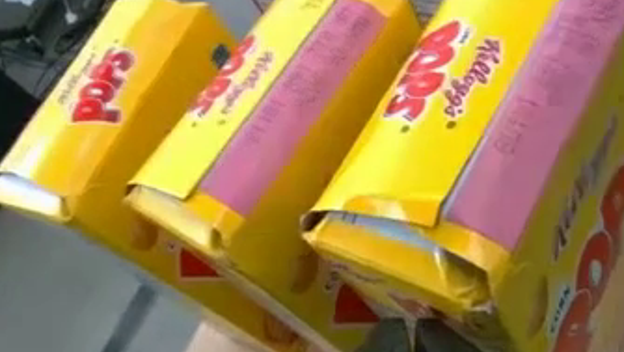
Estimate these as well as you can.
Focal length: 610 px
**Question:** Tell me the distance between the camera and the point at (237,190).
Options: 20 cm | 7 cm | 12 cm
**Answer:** 12 cm

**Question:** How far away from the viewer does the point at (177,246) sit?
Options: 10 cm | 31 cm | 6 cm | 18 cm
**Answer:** 18 cm

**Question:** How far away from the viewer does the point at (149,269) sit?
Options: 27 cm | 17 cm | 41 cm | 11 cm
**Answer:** 17 cm

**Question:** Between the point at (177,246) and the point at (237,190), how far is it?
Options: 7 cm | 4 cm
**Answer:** 7 cm

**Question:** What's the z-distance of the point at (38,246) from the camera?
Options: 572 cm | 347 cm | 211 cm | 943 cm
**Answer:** 211 cm

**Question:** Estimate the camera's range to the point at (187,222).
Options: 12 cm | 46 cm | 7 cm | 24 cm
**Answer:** 12 cm

